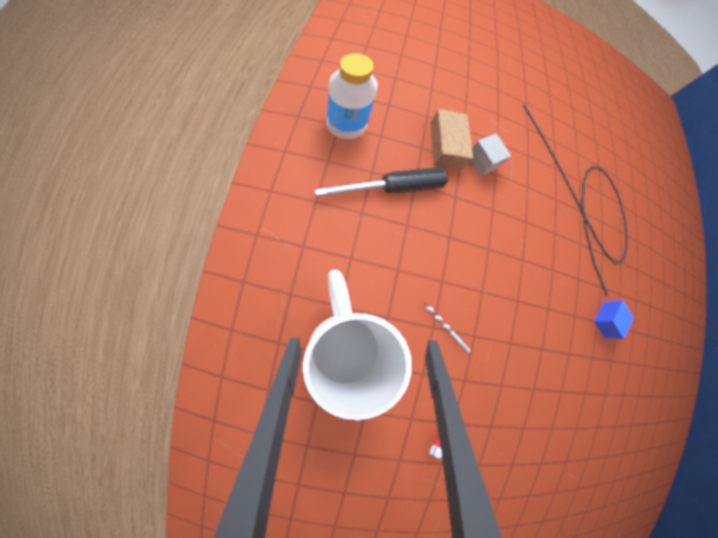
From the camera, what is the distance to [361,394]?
24.9cm

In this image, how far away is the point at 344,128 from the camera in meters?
0.321

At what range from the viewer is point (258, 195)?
1.053 ft

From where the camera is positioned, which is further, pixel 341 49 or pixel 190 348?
pixel 341 49

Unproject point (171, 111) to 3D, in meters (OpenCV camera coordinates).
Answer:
(-0.751, -0.633, 1.028)

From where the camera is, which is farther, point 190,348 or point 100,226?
point 100,226

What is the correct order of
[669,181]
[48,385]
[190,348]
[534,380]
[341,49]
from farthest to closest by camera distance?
[48,385]
[669,181]
[341,49]
[534,380]
[190,348]

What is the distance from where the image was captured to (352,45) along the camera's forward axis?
368mm

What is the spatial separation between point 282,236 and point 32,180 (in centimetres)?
160.3

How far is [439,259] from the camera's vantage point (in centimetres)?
33.5

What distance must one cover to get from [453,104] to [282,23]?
4.272 feet

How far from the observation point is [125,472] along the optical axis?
0.803m

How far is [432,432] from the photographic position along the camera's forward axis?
0.307 meters

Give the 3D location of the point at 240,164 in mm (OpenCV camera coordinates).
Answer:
(-130, -115, 324)

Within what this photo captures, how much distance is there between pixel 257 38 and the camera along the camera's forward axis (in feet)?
3.687

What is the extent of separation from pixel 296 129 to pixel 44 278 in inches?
52.64

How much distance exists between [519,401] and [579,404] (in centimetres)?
11.1
